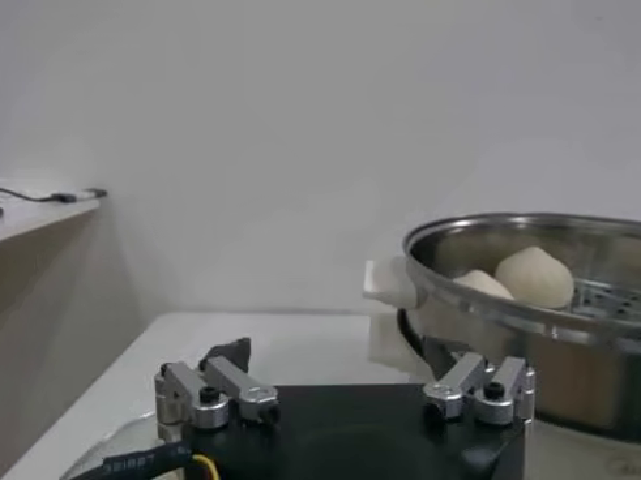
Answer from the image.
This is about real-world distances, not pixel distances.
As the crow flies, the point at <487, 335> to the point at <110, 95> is 26.4 inches.
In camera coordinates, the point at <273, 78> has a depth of 25.9 inches.
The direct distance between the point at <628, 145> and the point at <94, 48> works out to 32.7 inches.
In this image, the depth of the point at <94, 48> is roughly 26.2 inches.
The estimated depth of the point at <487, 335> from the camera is 10.8 inches.
